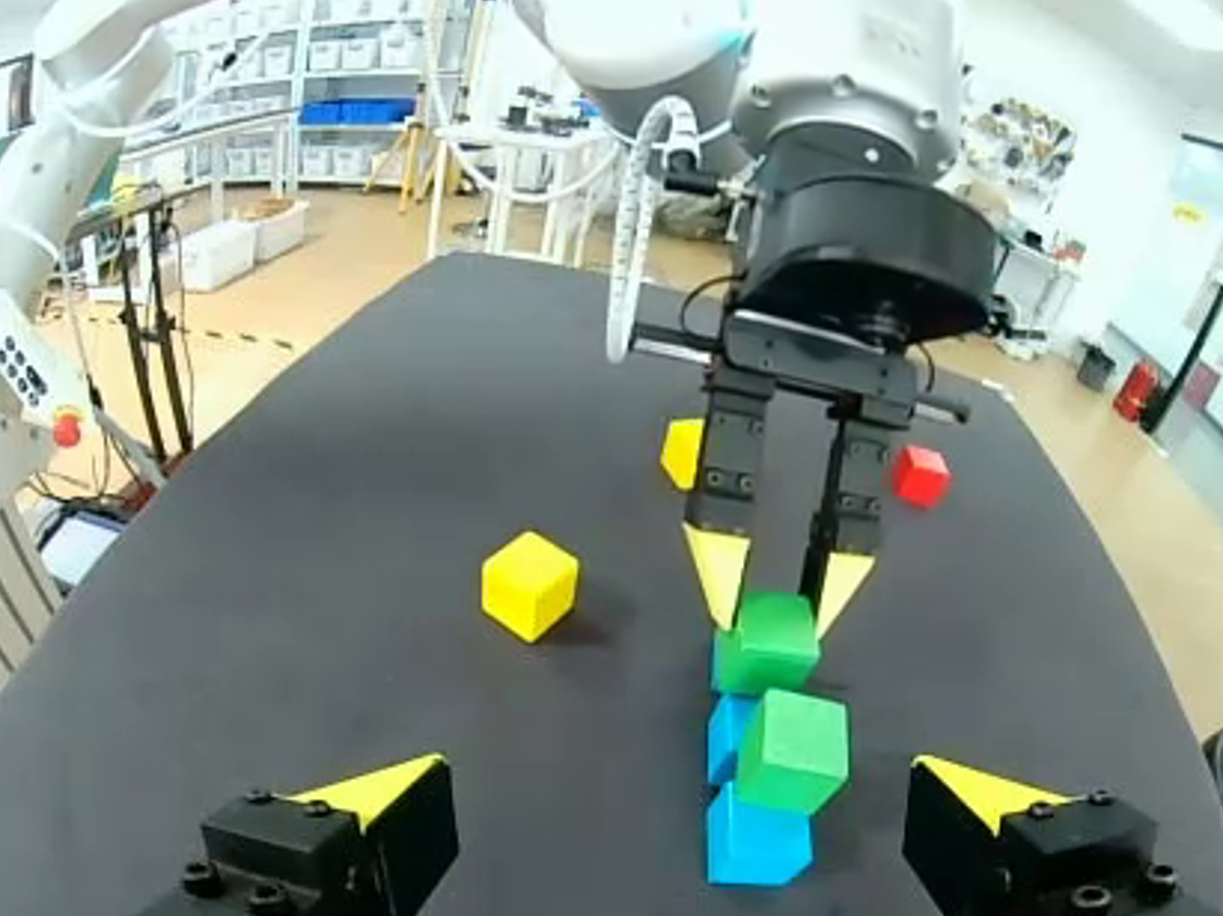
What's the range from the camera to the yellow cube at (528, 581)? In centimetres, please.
Roughly 25.4 cm.
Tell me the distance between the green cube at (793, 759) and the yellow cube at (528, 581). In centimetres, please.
Looks like 13.1 cm.
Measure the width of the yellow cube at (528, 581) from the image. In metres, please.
Something like 0.041 m.
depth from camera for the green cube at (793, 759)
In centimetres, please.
That's 18.7 cm.
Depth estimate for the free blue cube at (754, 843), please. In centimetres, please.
It's roughly 19.3 cm from the lens.
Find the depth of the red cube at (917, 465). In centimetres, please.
About 42.4 cm.
